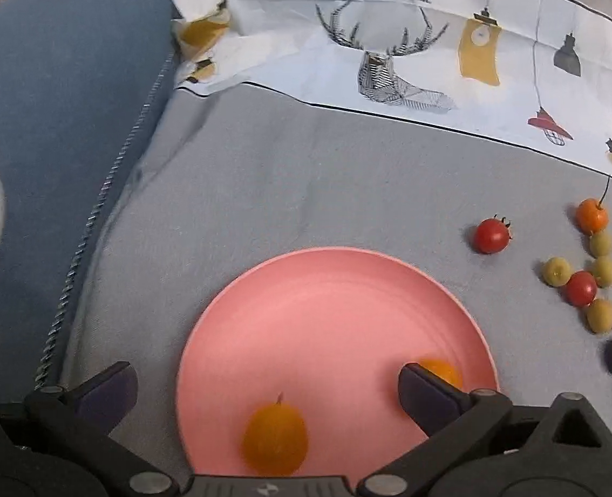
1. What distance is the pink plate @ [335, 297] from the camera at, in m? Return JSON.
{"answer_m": 0.270}
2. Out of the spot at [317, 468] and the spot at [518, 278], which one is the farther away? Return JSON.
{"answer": "spot at [518, 278]"}
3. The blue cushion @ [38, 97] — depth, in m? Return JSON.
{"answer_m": 0.196}
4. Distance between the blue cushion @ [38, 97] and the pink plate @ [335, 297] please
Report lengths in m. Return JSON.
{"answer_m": 0.236}
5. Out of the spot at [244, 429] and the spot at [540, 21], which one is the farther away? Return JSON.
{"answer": "spot at [540, 21]"}
